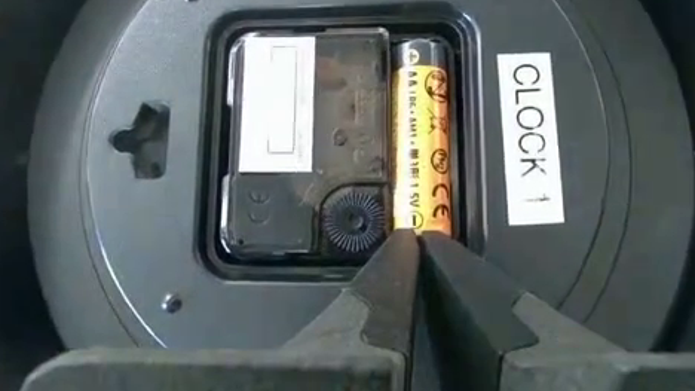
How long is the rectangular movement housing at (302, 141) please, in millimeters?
It measures roughly 51 mm.
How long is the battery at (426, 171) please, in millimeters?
It measures roughly 44 mm.
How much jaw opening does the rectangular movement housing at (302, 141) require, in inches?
Approximately 1.4 in.
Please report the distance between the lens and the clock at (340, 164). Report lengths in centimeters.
Looks like 10.6 cm.
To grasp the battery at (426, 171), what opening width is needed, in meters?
0.013 m, roughly.
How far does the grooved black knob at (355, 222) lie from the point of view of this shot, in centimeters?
About 10.4 cm from the camera.
